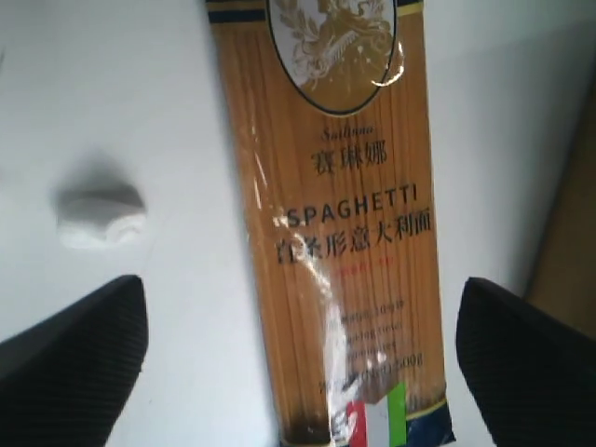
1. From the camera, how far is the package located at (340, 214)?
20.1 cm.
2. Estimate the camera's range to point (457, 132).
22.5 cm.
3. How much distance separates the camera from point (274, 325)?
21.3 cm.
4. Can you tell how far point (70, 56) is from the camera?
17.2 cm.
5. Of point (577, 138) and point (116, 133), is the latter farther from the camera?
No.
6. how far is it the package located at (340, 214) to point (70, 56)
12.2 cm.
